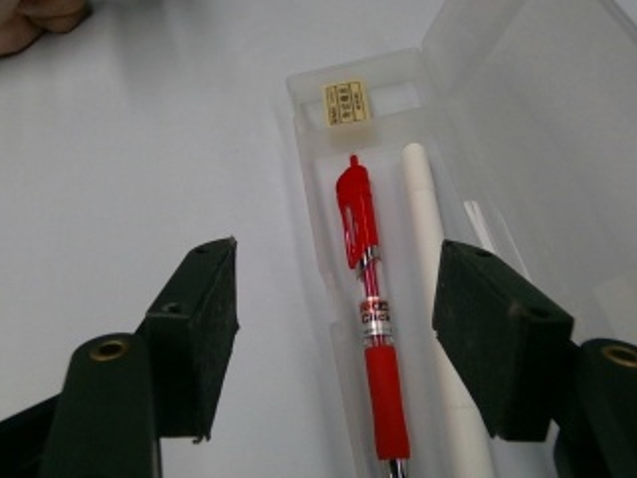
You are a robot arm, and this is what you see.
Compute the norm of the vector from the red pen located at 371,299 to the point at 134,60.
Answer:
About 237 mm apart.
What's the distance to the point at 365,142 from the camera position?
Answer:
About 226 mm from the camera.
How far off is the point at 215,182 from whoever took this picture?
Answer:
Depth: 227 mm.
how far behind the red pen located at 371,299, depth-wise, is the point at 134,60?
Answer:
Roughly 116 mm.
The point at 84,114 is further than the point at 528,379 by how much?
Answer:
by 196 mm
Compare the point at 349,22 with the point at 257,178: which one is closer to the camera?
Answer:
The point at 257,178, by the look of it.
